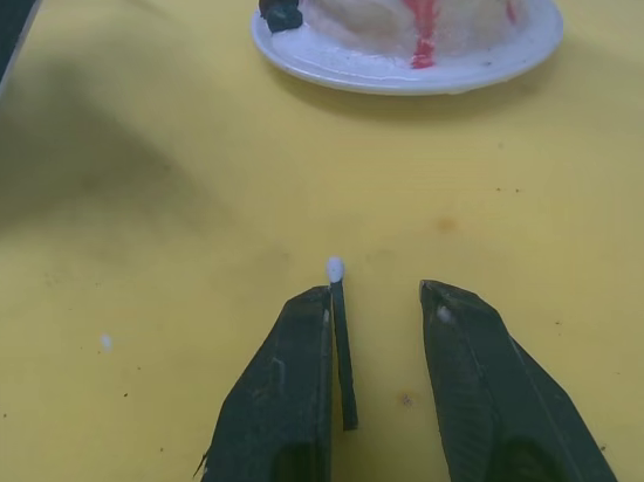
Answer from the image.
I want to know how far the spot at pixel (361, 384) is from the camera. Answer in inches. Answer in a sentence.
The camera's distance to the spot at pixel (361, 384) comes out to 3.6 in.
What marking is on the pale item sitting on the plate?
It has red streaks running down it.
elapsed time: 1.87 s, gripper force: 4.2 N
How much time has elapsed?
The elapsed time is 1.87 s.
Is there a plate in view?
Yes, there is.
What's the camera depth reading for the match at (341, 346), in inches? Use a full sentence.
From the lens, the match at (341, 346) is about 3.8 in away.
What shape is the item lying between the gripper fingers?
A thin, straight stick with a rounded tip
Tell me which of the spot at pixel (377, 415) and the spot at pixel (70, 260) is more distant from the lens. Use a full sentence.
Comparing the spot at pixel (70, 260) and the spot at pixel (377, 415), the more distant object is the spot at pixel (70, 260).
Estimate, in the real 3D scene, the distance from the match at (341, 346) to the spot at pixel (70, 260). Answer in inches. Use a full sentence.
The real-world distance between the match at (341, 346) and the spot at pixel (70, 260) is approximately 3.0 in.
